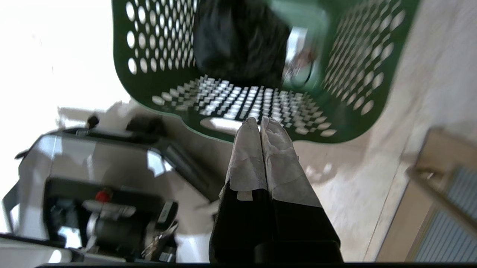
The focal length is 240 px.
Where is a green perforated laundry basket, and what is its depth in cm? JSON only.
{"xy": [328, 112], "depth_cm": 44.1}
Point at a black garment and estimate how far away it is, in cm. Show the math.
Position in the image: (240, 32)
Edges: (193, 40), (286, 44)
Span in pixels = sqrt((286 - 193)**2 + (44 - 40)**2) = 93 px
Actual span ~ 20.9 cm
Depth = focal length * actual span / span in pixels = 240 * 20.9 / 93 = 53.9 cm
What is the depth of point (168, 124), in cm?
68.8
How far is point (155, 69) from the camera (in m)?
0.430
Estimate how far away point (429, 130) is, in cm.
60.5
